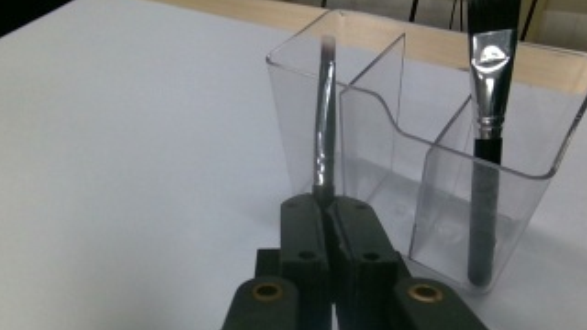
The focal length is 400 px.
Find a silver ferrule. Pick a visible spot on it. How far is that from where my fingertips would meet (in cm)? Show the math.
Where the fingertips would meet: pixel (320, 227), depth ~ 11.2 cm
Silver ferrule: pixel (494, 44), depth ~ 16.6 cm
Ahead = object depth - fingertip depth = 16.6 - 11.2 = 5.4 cm
Right of the fingertips ~ 7.7 cm
Down from the fingertips ~ -7.3 cm
Straight-line distance = sqrt(ahead**2 + right**2 + down**2) = sqrt(5.4**2 + 7.7**2 + (-7.3)**2) = 11.9 cm
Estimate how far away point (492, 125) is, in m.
0.17
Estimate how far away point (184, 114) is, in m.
0.34
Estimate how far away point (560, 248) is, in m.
0.21
